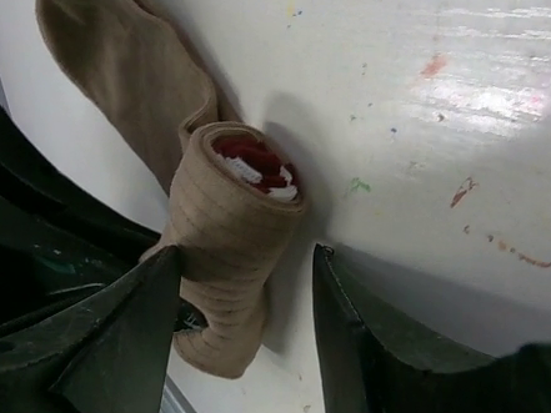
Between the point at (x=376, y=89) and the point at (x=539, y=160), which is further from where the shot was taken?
the point at (x=376, y=89)
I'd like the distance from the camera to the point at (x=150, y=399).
4.4 inches
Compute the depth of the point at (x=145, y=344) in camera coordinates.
4.2 inches
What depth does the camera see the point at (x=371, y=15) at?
4.3 inches
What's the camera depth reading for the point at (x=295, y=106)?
5.6 inches
